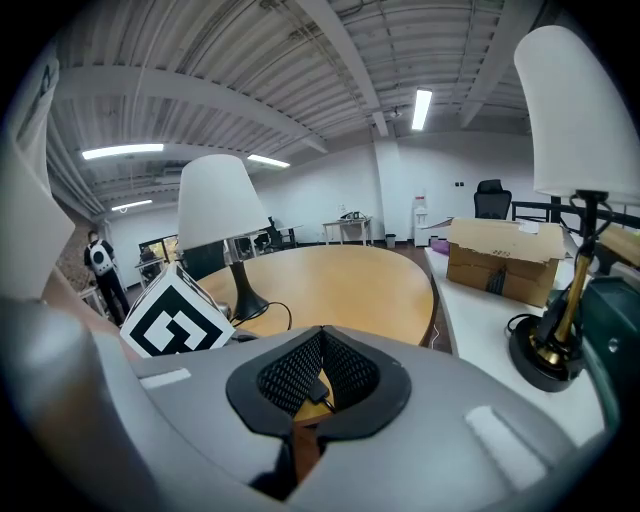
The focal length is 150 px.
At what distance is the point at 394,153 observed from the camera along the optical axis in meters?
3.034

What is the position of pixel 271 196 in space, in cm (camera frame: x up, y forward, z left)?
(195.7, 512.7, 185.5)

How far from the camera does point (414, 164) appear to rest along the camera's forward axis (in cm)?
301.8

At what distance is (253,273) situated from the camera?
66.4 cm

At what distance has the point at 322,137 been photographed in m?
3.529

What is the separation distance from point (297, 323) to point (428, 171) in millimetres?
4195

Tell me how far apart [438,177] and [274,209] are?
5.083 meters

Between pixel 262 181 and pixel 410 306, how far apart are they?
602.0cm

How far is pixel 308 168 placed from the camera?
4.248 meters

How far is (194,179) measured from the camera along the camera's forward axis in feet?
0.704

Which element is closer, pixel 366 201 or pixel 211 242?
pixel 211 242

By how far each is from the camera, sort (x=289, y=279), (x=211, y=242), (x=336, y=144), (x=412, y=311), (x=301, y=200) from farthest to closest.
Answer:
(x=301, y=200)
(x=336, y=144)
(x=289, y=279)
(x=412, y=311)
(x=211, y=242)

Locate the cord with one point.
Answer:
[319, 392]

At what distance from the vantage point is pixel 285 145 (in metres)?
3.045

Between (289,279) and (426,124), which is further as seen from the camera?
(426,124)

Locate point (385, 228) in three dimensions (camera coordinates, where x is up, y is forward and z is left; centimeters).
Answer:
(56.4, 366.2, -159.5)

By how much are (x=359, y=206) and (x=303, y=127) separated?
7.884 feet

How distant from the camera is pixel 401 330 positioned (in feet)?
0.777
